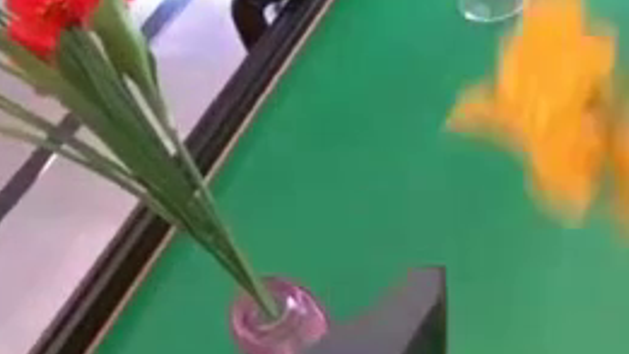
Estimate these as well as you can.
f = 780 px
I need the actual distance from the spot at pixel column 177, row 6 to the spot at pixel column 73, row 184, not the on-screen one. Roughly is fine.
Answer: ~65 cm.
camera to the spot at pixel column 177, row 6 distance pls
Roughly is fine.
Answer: ~240 cm.
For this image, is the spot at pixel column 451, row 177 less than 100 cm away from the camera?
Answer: Yes.
